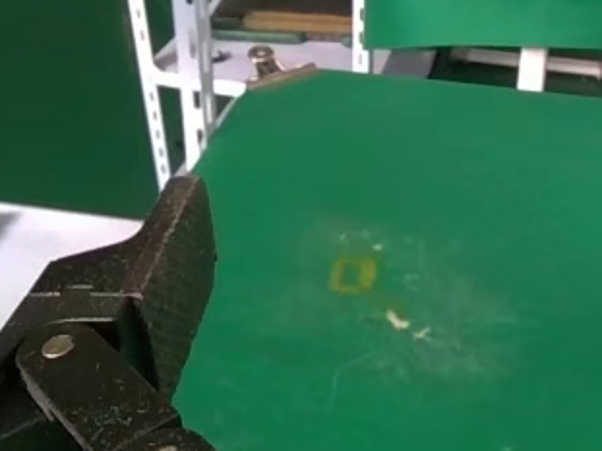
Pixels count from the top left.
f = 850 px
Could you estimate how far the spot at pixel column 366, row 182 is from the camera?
About 667 mm
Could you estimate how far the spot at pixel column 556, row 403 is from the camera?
About 500 mm
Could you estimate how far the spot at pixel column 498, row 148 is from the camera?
About 698 mm
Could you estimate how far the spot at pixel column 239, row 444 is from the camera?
About 494 mm
